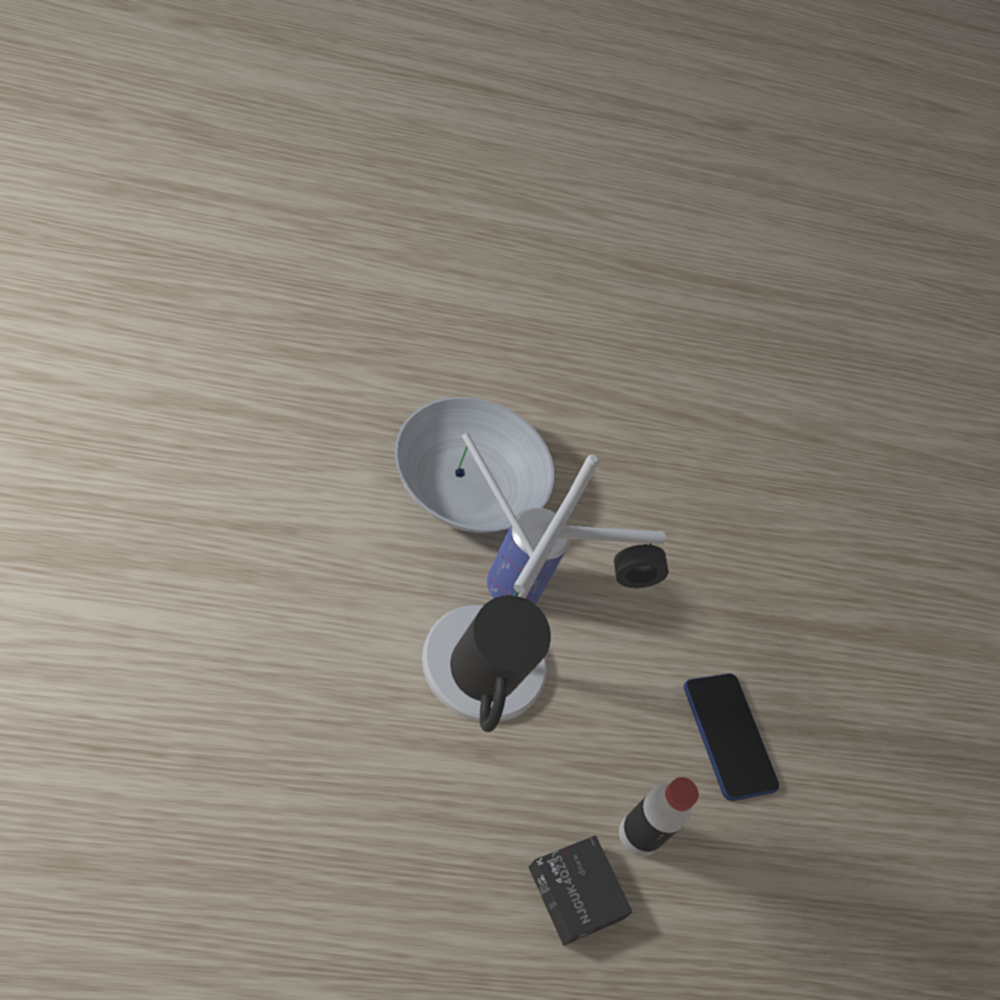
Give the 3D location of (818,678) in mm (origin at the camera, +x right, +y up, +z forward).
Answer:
(380, -213, 1417)

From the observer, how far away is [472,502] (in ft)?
4.687

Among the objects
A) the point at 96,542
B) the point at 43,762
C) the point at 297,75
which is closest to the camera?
the point at 43,762

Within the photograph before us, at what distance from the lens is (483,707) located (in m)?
1.019

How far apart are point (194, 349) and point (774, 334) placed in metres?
0.831

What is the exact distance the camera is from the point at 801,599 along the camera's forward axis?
147.8 centimetres

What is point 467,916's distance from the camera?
3.785ft

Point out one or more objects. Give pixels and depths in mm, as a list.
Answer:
- box (579, 890): 1168 mm

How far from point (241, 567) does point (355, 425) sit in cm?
24.7

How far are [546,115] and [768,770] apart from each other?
1107 mm

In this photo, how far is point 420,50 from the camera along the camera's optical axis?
6.270 ft

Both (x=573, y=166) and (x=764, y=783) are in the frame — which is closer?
(x=764, y=783)

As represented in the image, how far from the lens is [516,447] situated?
1467 mm

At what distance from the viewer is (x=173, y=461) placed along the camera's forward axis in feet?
4.461

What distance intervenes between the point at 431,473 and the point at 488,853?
463 millimetres

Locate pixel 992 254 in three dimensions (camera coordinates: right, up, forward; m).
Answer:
(0.827, 0.412, 1.994)

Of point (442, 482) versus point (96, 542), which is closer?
point (96, 542)

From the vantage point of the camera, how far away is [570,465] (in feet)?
4.937
